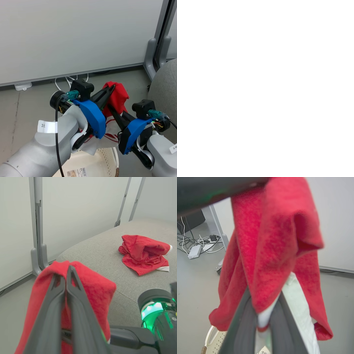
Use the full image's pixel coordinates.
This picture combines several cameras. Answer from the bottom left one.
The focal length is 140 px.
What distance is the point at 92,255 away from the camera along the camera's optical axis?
55.6cm

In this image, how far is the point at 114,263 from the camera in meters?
0.52

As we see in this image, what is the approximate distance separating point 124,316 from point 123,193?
4.406 ft

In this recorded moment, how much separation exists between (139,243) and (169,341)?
403 millimetres

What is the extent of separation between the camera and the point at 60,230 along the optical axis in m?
0.89

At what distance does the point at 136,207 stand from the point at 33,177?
1131mm

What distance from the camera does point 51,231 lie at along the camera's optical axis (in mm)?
831

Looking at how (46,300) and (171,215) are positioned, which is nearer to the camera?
(46,300)

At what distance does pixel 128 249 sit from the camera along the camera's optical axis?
1.702 feet

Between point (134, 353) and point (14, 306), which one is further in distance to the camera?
point (14, 306)

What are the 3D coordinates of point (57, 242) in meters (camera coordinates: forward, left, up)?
(0.925, 0.218, 0.166)

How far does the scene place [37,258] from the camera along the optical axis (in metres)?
0.81

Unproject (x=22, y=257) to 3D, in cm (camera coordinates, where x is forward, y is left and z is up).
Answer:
(72.4, 37.6, 4.5)

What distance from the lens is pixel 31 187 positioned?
0.59 m

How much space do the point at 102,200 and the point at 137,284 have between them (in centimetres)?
91.5

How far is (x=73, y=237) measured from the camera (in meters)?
1.06

